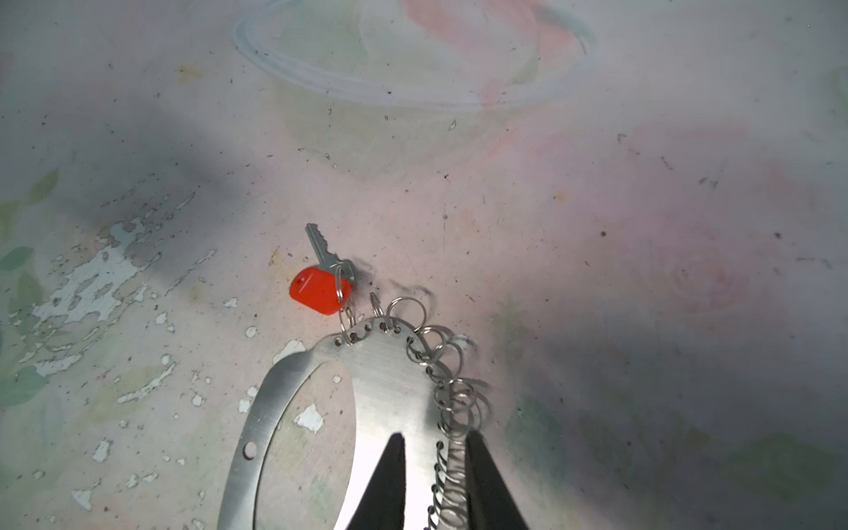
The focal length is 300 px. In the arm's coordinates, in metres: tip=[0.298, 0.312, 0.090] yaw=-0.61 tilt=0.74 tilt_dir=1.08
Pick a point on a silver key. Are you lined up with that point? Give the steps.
Silver key: pixel (328, 260)
Where the gripper would land if lowered vertically: (444, 409)
Offset right in the image ≈ -0.074 m
Offset up in the image ≈ 0.082 m
Image right, in the arm's axes = (cos(yaw), sin(yaw)) = (cos(-0.61), sin(-0.61)) = (0.820, -0.573)
Image up, in the arm's axes = (-sin(yaw), cos(yaw)) = (0.573, 0.820)
Move = offset right × image right + offset up × image up = -0.074 × (0.820, -0.573) + 0.082 × (0.573, 0.820) = (-0.014, 0.110) m
New position = tip + move = (0.298, 0.312) + (-0.014, 0.110) = (0.284, 0.422) m
Distance to move = √((-0.014)² + 0.110²) = 0.111 m
Lined up (within 0.02 m)? 0.111 ≥ 0.02, so no
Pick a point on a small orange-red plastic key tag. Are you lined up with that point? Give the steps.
Small orange-red plastic key tag: pixel (313, 285)
Where the gripper would land if lowered vertically: (444, 409)
Offset right in the image ≈ -0.076 m
Offset up in the image ≈ 0.063 m
Image right, in the arm's axes = (cos(yaw), sin(yaw)) = (cos(-0.61), sin(-0.61)) = (0.820, -0.573)
Image up, in the arm's axes = (-sin(yaw), cos(yaw)) = (0.573, 0.820)
Move = offset right × image right + offset up × image up = -0.076 × (0.820, -0.573) + 0.063 × (0.573, 0.820) = (-0.026, 0.095) m
New position = tip + move = (0.298, 0.312) + (-0.026, 0.095) = (0.272, 0.407) m
Distance to move = √((-0.026)² + 0.095²) = 0.098 m
Lined up (within 0.02 m)? 0.098 ≥ 0.02, so no
